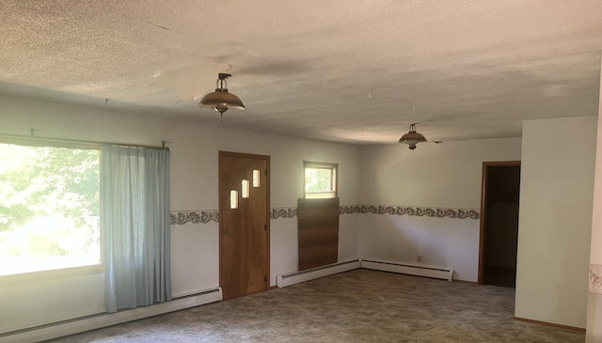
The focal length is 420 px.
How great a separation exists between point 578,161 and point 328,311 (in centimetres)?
325

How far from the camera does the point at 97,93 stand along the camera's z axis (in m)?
3.57

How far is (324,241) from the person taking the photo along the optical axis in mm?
7281

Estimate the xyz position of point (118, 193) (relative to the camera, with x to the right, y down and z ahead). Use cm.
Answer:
(-195, 23, 445)

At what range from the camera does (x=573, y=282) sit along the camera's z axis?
175 inches

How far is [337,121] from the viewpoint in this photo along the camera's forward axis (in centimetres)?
506

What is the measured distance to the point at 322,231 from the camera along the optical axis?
723 cm

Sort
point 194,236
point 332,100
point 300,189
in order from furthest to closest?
point 300,189 → point 194,236 → point 332,100

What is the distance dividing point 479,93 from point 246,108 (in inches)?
84.4

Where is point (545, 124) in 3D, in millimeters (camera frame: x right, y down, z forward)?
(2709, -522, 4633)

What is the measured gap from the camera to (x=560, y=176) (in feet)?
14.9

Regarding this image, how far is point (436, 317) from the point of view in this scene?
16.2 feet

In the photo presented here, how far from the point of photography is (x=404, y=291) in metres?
6.14

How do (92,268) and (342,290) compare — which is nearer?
(92,268)

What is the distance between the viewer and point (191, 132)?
17.2 feet

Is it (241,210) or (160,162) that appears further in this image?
(241,210)

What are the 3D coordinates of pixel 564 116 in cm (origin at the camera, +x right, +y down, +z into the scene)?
(282, -58, 446)

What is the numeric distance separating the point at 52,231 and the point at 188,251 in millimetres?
1564

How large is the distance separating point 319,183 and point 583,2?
5859 mm

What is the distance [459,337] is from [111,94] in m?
4.06

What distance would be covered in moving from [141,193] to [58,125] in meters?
1.08

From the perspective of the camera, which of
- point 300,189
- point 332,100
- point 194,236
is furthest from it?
point 300,189

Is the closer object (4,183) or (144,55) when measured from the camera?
(144,55)
